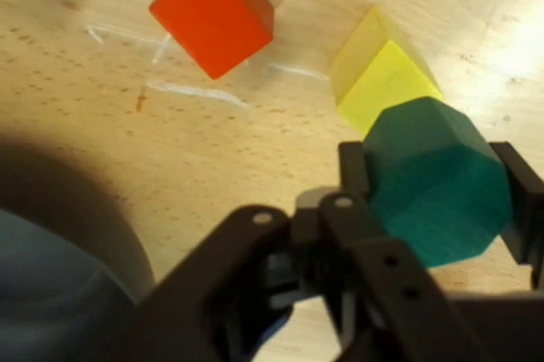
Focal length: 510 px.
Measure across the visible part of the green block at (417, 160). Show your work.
Physical size ≈ 5.4 cm
Opposite edges: (382, 111), (483, 250)
Size in the image = √((483 − 382)² + (250 − 111)²) = 172 px
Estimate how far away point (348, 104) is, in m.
0.187
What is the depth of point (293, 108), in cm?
23.0
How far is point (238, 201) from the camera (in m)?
0.255
